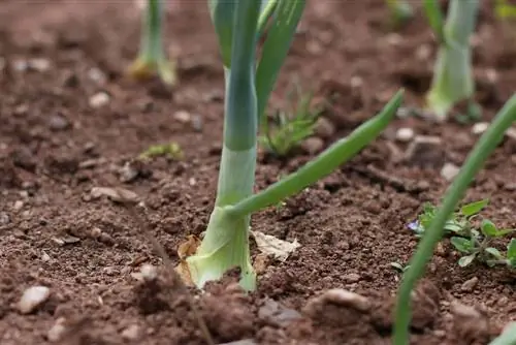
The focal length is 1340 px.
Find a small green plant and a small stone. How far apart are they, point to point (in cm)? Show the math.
Small green plant: pixel (453, 221), depth ≈ 72.6 cm
Small stone: pixel (340, 300), depth ≈ 64.8 cm
Offset across the image ≈ 7.5 cm
Depth offset = 72.6 − 64.8 = 7.8 cm
Distance = √(offset across the image² + depth offset²) = √(7.5² + 7.8²) = 10.8 cm
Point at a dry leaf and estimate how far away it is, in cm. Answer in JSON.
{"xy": [184, 255], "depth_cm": 70.9}
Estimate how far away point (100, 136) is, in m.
0.912
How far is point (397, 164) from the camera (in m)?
0.882
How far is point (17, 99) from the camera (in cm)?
94.9
